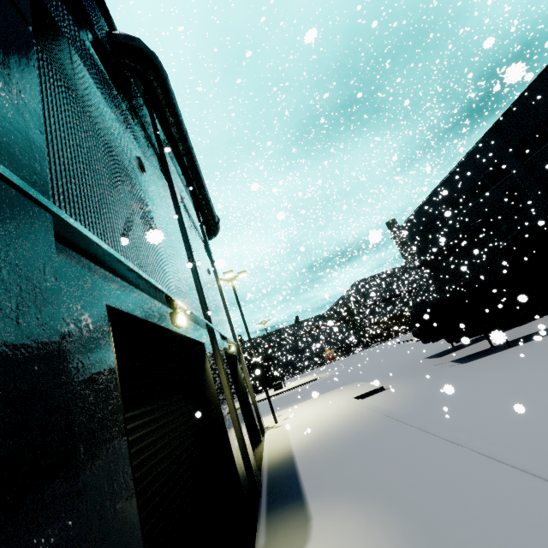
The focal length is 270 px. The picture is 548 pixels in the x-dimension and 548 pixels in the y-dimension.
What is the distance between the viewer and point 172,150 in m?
12.6

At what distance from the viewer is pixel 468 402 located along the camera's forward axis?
9.51 metres

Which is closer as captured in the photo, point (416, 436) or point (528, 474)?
point (528, 474)

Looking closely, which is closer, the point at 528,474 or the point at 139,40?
the point at 528,474

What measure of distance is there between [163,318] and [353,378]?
23.8m

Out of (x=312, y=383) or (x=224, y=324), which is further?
(x=312, y=383)

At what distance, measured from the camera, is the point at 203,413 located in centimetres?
676

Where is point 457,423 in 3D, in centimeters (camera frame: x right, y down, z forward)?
(552, 449, 824)

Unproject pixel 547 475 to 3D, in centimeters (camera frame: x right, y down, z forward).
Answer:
(443, 326, 443)

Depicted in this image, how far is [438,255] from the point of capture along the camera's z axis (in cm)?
3219

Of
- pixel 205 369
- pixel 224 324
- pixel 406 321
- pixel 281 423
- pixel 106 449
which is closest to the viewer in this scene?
pixel 106 449

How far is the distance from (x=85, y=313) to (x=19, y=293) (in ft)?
3.45

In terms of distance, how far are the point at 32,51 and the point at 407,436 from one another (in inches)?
427

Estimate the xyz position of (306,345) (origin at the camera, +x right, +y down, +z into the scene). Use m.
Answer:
(7.20, 16.04, 61.47)

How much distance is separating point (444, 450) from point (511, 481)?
1.88m

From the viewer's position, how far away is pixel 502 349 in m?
15.3

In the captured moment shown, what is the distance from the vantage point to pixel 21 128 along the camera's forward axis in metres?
2.31

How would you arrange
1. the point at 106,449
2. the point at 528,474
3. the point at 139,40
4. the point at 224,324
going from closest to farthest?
the point at 106,449, the point at 528,474, the point at 139,40, the point at 224,324

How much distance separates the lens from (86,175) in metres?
3.78

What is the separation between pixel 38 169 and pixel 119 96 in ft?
24.7

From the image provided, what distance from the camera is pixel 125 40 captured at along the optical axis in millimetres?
8453

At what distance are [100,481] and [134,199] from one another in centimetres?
498

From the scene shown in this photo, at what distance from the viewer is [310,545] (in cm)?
493
